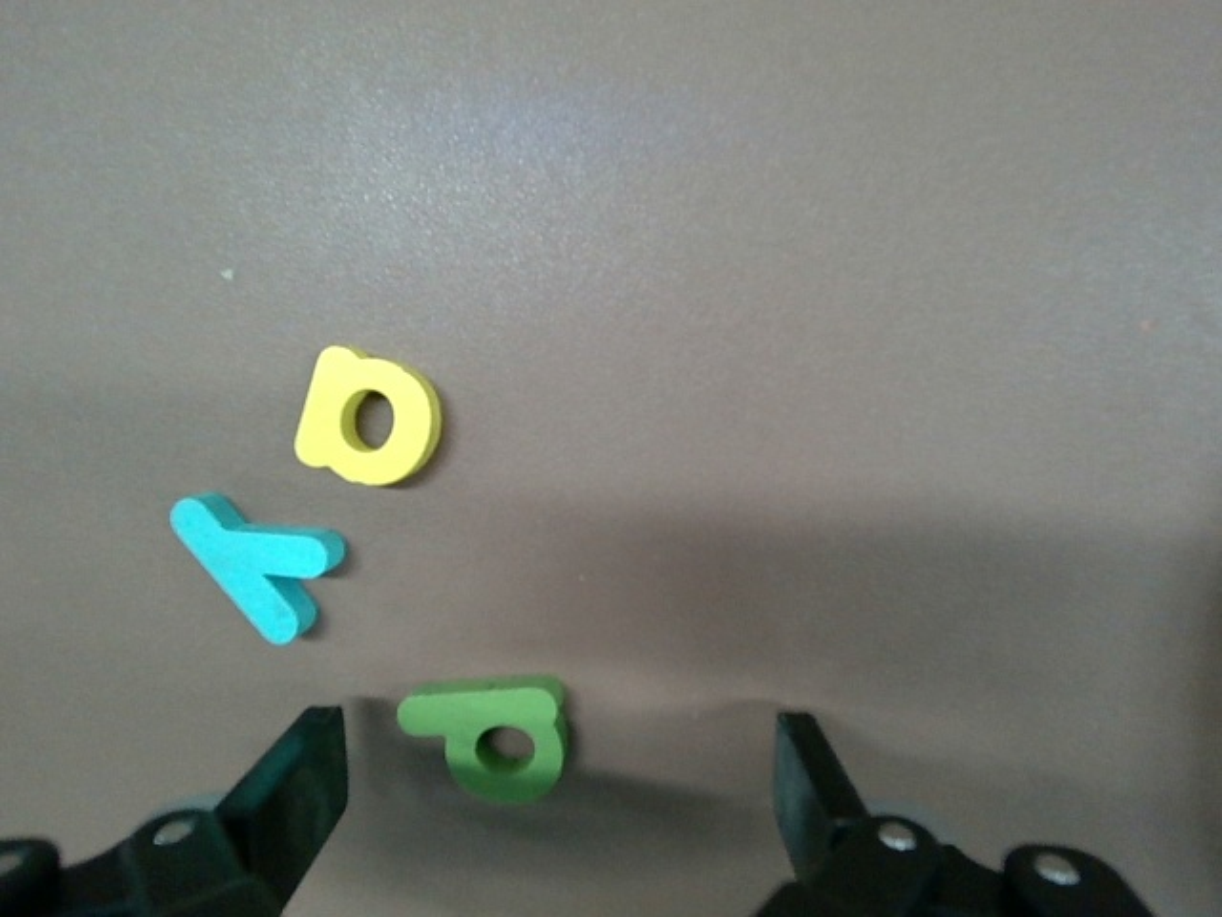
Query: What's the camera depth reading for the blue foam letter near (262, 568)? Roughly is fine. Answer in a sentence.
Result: The camera is separated from the blue foam letter near (262, 568) by 15 cm.
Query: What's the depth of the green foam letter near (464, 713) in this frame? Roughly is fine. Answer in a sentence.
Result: The green foam letter near (464, 713) lies at roughly 15 cm from the camera.
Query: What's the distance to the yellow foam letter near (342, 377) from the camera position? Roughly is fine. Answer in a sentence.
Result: The range from the camera to the yellow foam letter near (342, 377) is 14 cm.
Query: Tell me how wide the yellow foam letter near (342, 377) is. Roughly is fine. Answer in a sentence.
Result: To grasp the yellow foam letter near (342, 377), the gripper must open about 3 cm.
